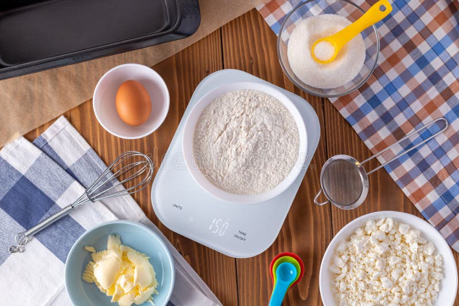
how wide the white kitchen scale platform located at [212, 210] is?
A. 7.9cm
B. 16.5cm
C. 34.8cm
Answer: B.
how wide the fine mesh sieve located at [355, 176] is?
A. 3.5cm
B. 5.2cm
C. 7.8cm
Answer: B.
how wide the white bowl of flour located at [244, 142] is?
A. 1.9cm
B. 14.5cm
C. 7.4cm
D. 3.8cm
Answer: B.
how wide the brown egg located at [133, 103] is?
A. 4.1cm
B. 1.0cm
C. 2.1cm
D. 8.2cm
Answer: A.
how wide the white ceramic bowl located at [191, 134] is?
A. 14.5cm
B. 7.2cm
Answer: A.
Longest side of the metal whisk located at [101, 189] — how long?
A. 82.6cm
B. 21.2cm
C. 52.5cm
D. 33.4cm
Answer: B.
